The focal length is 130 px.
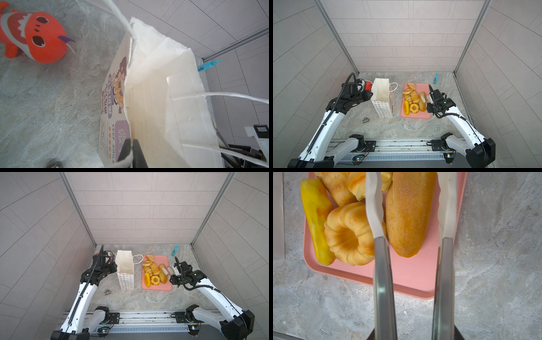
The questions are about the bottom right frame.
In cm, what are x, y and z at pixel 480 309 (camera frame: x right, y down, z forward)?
(12.0, 8.2, 21.6)

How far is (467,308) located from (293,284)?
0.347 m

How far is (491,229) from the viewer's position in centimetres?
19.9

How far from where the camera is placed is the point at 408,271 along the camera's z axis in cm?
23.4

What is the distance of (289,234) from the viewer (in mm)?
288

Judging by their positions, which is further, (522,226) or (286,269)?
(286,269)

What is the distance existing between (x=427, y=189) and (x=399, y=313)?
198 millimetres

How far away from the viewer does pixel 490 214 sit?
0.197 metres

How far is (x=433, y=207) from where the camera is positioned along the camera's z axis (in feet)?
0.697

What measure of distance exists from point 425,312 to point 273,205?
0.345 m

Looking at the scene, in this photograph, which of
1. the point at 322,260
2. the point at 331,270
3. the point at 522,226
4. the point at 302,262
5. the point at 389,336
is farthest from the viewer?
the point at 302,262

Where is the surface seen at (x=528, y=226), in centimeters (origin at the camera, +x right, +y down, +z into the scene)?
(17.8, -4.0, 18.7)

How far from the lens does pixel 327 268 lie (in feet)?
0.884

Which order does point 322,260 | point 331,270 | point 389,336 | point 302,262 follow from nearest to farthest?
point 389,336 < point 322,260 < point 331,270 < point 302,262

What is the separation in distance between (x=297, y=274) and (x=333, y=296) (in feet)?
0.297

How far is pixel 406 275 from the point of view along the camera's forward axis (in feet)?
0.774

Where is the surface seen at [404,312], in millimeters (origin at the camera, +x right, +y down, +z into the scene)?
(-4, 94, 247)

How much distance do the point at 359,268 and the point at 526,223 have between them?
279 mm

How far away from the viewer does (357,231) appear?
0.591 ft

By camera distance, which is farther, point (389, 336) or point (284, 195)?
point (284, 195)

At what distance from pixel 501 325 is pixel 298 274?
0.390 m

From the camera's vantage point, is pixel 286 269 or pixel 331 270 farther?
pixel 286 269

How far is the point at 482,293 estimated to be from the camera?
21.3 cm
